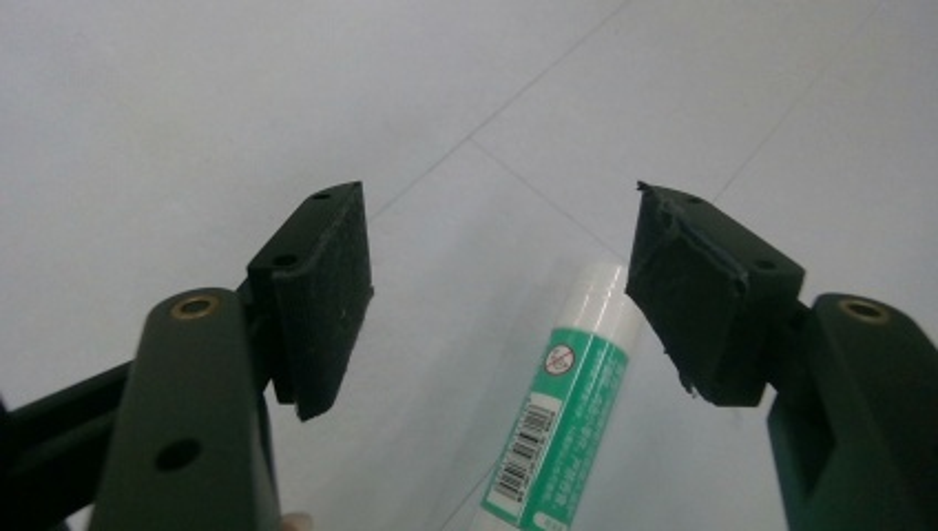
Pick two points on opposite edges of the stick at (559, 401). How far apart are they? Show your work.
Real size ≈ 2.4 cm
Edges: (529, 390), (608, 419)
Size in pixels = √((608 − 529)² + (419 − 390)²) = 84 px
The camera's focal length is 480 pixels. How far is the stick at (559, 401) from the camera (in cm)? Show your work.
Depth = focal length × real size ÷ size in pixels = 480 × 2.4 ÷ 84 = 13.7 cm
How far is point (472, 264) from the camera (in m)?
0.179
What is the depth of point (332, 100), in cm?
20.7
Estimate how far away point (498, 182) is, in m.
0.193
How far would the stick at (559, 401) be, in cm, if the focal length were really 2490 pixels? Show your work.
Depth = focal length × real size ÷ size in pixels = 2490 × 2.4 ÷ 84 = 71.1 cm
